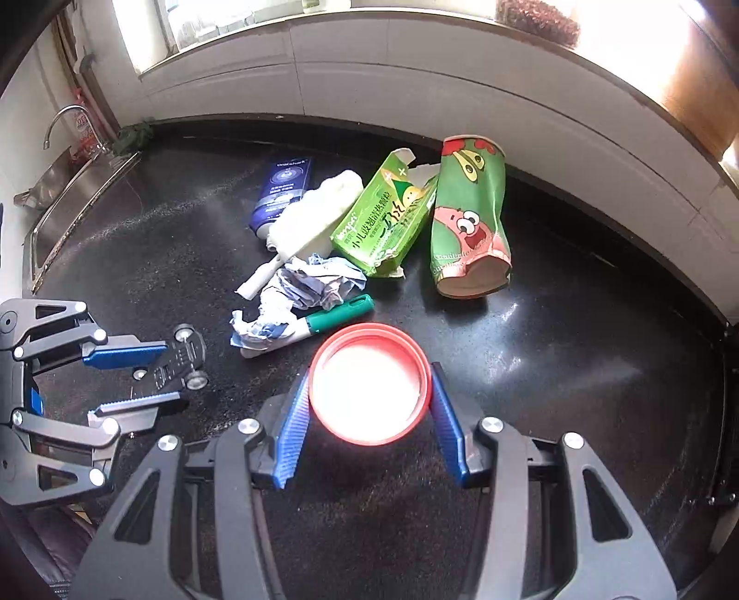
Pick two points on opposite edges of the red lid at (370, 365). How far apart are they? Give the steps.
Actual span ≈ 5.1 cm
Edge pixels: (370, 322), (370, 445)
Span in pixels = 445 − 322 = 123 px
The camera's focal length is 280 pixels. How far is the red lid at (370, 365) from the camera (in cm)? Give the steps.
Distance = focal length × actual span ÷ span in pixels = 280 × 5.1 ÷ 123 = 11.6 cm
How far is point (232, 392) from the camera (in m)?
0.18
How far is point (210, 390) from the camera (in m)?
0.18
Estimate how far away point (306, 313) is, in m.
0.20
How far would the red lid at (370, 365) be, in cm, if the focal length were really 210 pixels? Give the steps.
Distance = focal length × actual span ÷ span in pixels = 210 × 5.1 ÷ 123 = 8.7 cm
